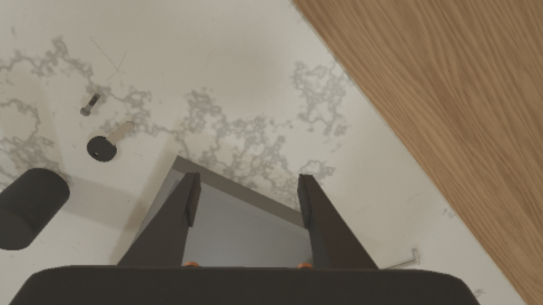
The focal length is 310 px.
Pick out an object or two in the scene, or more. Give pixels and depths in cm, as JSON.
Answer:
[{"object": "cylinder", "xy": [21, 209], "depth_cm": 20.9}, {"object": "hex key", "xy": [410, 263], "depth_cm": 31.9}, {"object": "bolt", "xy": [89, 106], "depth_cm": 21.9}]

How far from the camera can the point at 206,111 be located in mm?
232

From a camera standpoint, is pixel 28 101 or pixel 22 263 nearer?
pixel 28 101

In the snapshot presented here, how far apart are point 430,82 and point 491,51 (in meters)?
0.163

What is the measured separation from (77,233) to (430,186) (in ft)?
1.068

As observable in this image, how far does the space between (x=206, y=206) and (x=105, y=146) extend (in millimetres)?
97

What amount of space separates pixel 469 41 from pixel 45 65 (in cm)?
95.9

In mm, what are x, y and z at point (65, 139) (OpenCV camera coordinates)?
(-165, -10, 236)

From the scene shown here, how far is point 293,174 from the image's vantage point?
264 millimetres

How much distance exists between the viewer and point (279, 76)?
22.3 cm

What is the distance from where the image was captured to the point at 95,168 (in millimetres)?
251

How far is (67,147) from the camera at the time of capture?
9.44 inches

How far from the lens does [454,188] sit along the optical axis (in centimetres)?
108.4

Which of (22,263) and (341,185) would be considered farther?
(22,263)

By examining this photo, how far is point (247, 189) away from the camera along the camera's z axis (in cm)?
26.5

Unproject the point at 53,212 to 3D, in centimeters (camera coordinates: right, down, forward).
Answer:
(-17.5, 4.8, 23.8)

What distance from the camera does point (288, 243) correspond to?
11.74 inches
